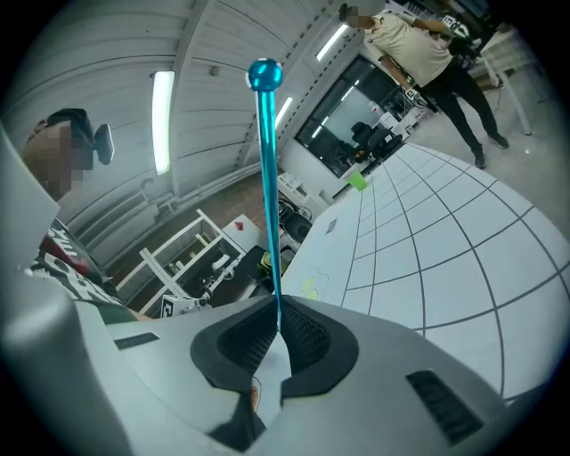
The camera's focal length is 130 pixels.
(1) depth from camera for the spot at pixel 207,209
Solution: 8.9 feet
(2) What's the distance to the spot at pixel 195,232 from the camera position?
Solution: 6.6 feet
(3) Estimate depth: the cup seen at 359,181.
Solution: 1.5 feet
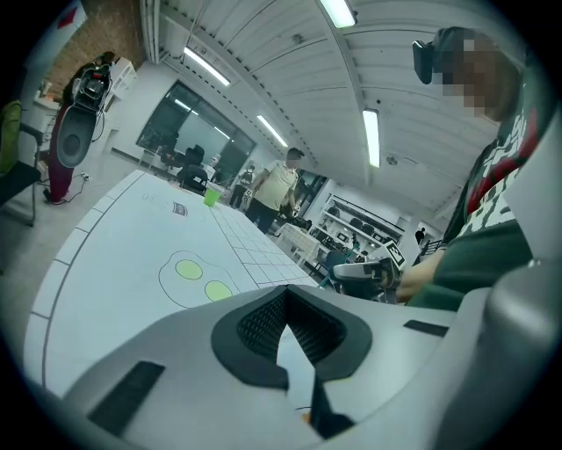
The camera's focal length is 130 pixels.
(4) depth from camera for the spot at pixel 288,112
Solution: 8.4 feet
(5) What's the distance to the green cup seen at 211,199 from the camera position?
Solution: 1.8 feet
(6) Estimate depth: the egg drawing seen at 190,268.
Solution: 0.6 feet
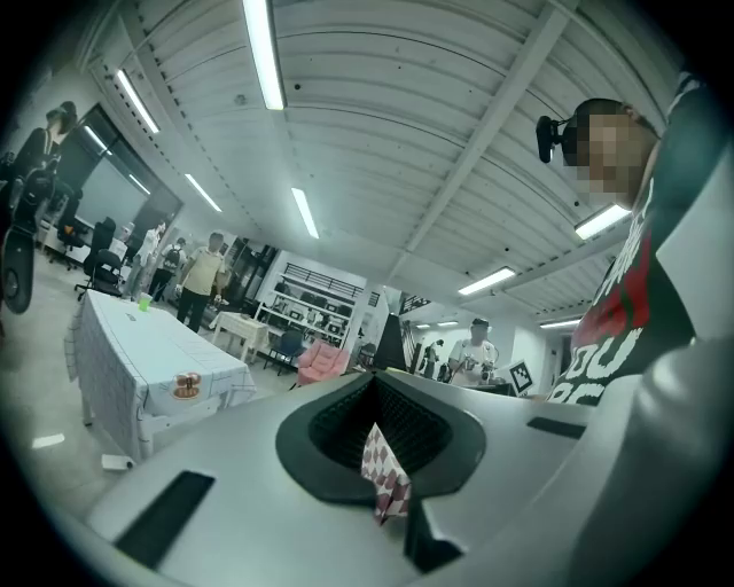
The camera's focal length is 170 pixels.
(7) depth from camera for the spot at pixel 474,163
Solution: 3.8 feet
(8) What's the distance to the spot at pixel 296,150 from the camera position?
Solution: 5.7 feet
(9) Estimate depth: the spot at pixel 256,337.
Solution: 7.3 feet
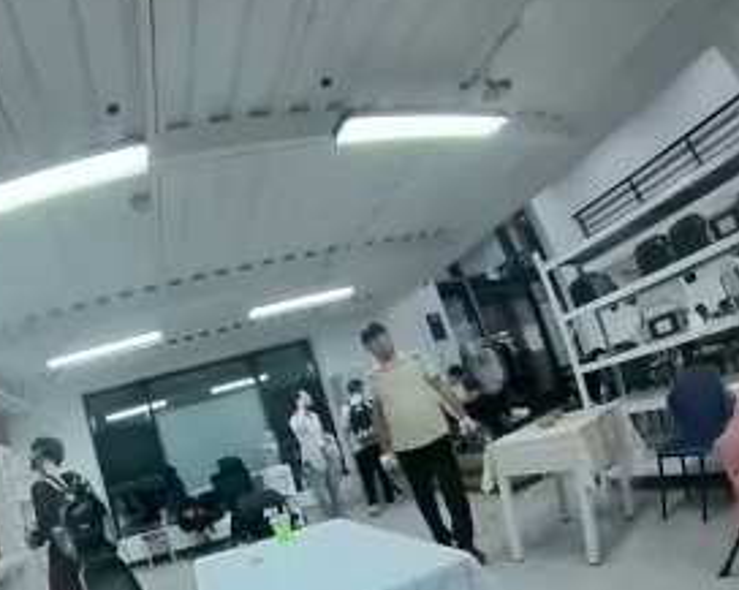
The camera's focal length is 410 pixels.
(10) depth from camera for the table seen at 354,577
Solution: 2.7 feet
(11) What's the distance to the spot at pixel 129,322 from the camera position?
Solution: 12.3 feet
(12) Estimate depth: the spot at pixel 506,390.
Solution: 23.5 feet
